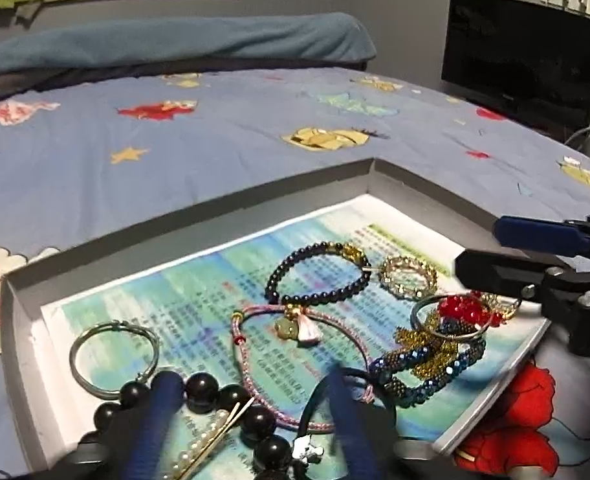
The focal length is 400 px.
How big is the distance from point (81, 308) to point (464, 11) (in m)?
1.81

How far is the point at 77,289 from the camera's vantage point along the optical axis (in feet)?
0.66

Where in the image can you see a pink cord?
[298, 328]

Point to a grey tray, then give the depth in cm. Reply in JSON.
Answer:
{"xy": [191, 234], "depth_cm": 24.2}

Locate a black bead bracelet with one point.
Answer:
(264,468)

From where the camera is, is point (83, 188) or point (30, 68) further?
point (30, 68)

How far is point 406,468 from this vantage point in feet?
0.23

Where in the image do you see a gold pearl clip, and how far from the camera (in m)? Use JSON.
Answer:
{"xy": [198, 455], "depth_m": 0.133}

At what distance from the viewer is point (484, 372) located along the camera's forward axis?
181 mm

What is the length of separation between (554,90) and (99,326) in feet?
5.26

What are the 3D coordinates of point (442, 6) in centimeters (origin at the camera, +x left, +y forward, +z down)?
(-75.2, 164.3, -116.7)

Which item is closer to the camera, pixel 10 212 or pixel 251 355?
pixel 251 355

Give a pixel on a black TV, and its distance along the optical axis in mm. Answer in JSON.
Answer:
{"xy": [521, 56], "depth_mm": 1269}

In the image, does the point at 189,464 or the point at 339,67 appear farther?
the point at 339,67

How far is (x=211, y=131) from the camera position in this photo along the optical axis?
497mm

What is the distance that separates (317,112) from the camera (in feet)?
2.04

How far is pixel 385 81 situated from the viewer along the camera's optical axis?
3.283 feet

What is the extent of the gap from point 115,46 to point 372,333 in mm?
958

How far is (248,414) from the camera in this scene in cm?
14.6

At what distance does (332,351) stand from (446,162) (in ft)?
1.16

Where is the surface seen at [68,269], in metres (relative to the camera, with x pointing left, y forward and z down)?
(0.124, 0.194, 0.014)

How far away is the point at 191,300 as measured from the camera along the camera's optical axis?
21.3cm
